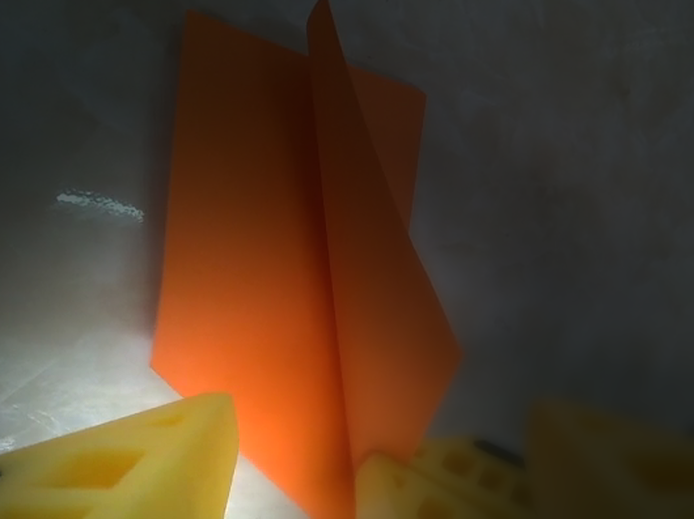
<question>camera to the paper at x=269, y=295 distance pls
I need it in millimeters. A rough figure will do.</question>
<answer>170 mm.</answer>
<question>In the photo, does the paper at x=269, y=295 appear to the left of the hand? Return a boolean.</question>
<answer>True</answer>
